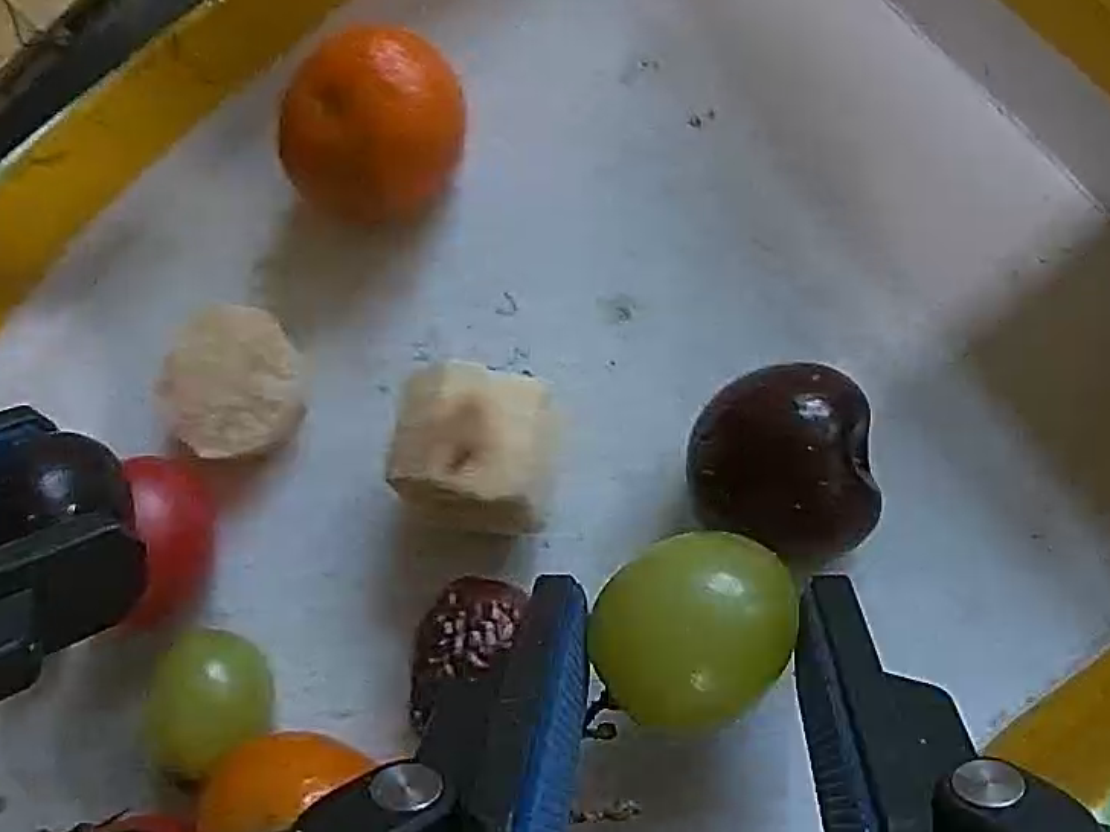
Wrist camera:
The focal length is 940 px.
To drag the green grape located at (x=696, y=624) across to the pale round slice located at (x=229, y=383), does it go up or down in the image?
up
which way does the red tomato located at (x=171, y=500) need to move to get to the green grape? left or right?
right
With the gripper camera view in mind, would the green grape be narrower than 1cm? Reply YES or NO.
NO
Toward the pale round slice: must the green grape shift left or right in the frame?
left
